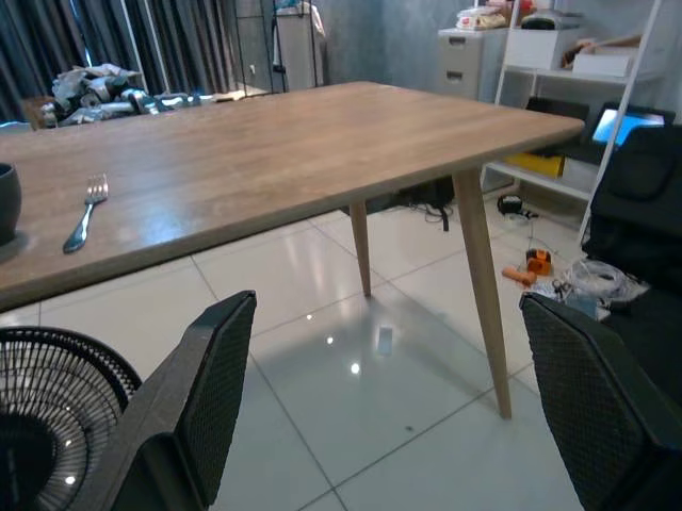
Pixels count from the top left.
Ranking point (x=23, y=277) and point (x=193, y=399) by depth, the farther comes out as point (x=23, y=277).
The camera sees point (x=20, y=465) at a depth of 47.4 cm.
Out of point (x=643, y=483) and point (x=16, y=257), the one further from the camera is point (x=16, y=257).
The camera depth at point (x=601, y=352) is 7.9 cm.
